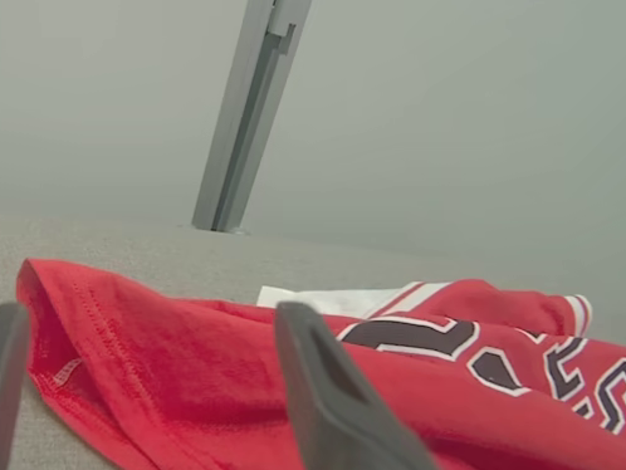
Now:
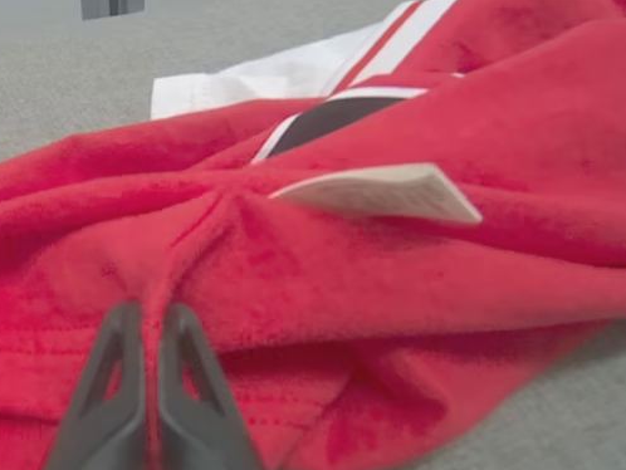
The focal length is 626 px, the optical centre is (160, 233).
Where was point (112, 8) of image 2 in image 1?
[213, 219]
